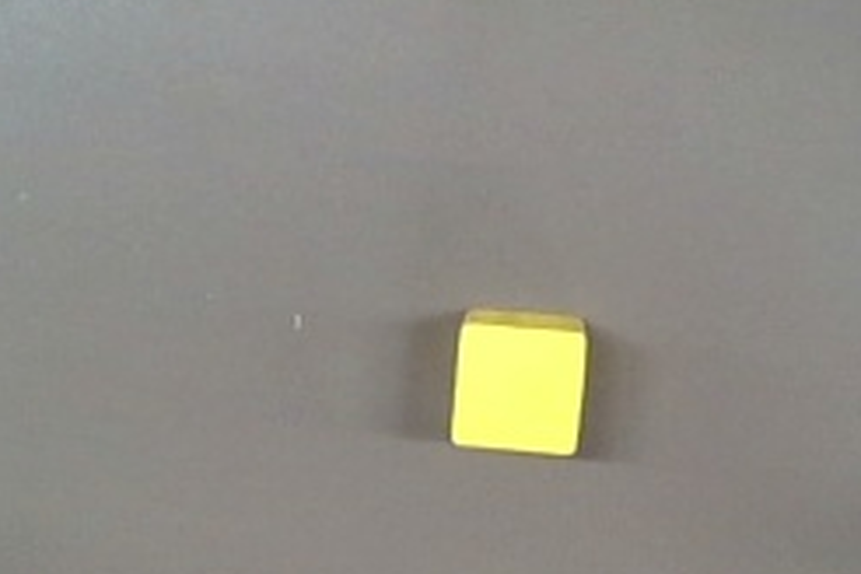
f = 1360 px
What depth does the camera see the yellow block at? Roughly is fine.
21 in
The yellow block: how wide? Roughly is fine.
2 in
